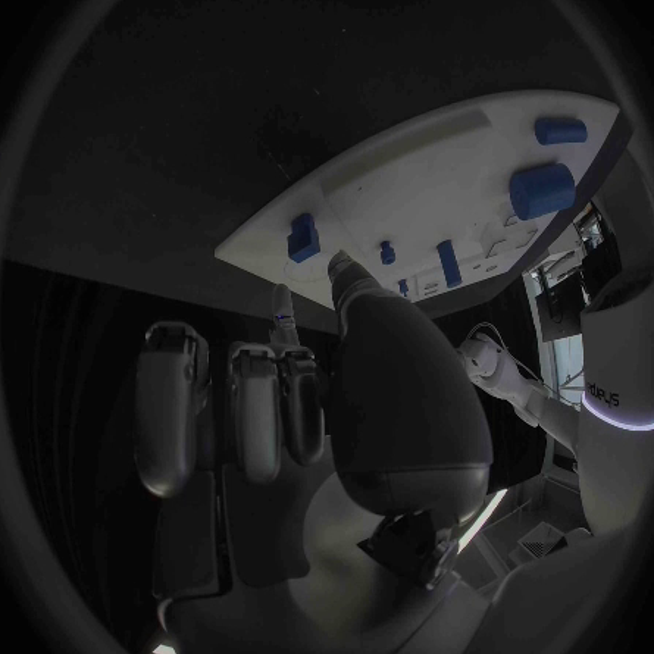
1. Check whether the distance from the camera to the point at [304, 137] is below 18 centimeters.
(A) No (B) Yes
B
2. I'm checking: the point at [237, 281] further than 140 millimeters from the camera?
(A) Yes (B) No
A
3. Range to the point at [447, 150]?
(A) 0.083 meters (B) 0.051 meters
A
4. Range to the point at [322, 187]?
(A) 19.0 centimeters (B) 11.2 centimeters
B
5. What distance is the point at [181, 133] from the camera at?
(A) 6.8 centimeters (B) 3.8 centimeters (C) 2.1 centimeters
A
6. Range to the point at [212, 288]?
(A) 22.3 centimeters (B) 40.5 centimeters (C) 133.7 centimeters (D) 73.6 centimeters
A
